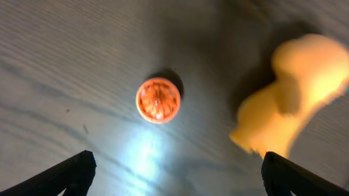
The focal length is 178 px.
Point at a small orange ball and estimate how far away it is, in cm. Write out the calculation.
Location: (158, 99)
Edges: (142, 84), (174, 117)
Apparent size = sqrt((174 - 142)^2 + (117 - 84)^2) = 46 px
Physical size ≈ 5.2 cm
Depth = focal length * physical size / apparent size = 178 * 5.2 / 46 = 20.1 cm
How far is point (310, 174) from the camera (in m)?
0.07
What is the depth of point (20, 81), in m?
0.23
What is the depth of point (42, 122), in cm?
23.4
